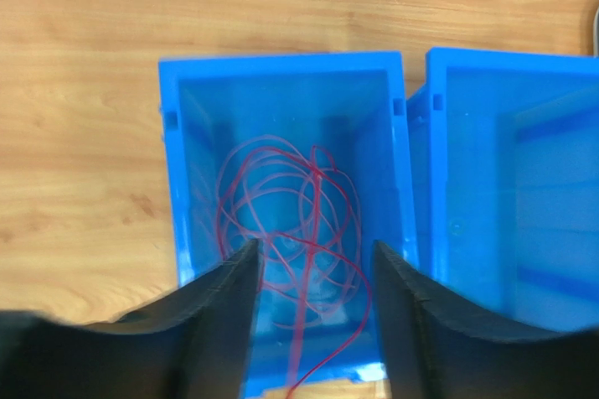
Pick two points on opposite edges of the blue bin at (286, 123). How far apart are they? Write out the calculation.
Real span ≈ 23.4 cm
Edges: (279, 56), (306, 372)
Span in pixels = sqrt((306 - 279)^2 + (372 - 56)^2) = 317 px
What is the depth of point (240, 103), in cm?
27.4
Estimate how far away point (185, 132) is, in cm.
22.5
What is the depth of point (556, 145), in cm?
30.9
